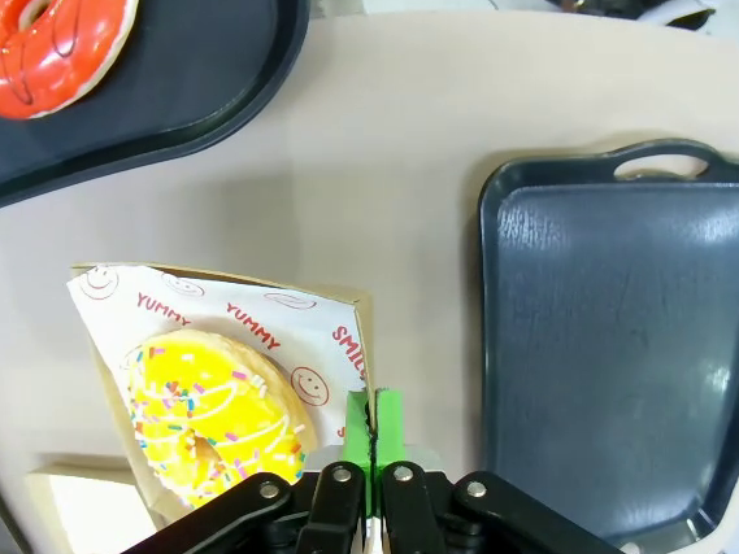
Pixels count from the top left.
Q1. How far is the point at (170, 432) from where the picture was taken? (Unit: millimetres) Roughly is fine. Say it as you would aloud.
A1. One hundred sixty millimetres.

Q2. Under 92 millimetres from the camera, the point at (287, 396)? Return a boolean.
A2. False

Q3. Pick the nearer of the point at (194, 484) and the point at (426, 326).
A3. The point at (194, 484).

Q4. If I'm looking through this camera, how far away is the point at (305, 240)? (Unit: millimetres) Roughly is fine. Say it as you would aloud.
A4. Two hundred ninety-five millimetres.

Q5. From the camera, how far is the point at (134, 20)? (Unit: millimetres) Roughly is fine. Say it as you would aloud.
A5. Two hundred fifty-two millimetres.

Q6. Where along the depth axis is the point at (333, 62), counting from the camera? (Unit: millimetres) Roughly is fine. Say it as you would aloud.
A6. Two hundred sixty-nine millimetres.

